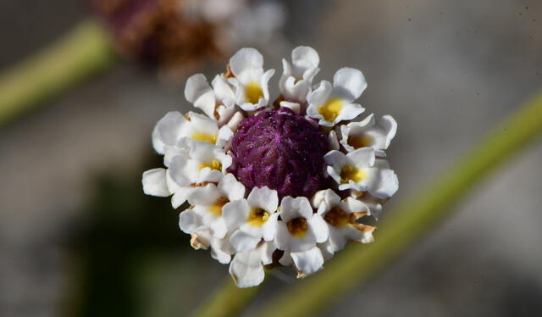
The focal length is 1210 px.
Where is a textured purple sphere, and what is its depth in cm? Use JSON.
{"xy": [279, 153], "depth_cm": 6.6}
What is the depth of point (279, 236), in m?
0.064
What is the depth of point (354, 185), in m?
0.065
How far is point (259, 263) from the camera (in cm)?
6.6
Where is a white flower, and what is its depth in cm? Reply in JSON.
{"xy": [187, 131], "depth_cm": 6.8}
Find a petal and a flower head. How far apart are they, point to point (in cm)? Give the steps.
Petal: pixel (200, 94), depth: about 7.0 cm
Flower head: pixel (274, 166), depth: about 6.5 cm
Gap across the image: about 0.6 cm
Depth gap = 7.0 - 6.5 = 0.5 cm
Straight-line distance = sqrt(gap across the image^2 + depth gap^2) = sqrt(0.6^2 + 0.5^2) = 0.8 cm
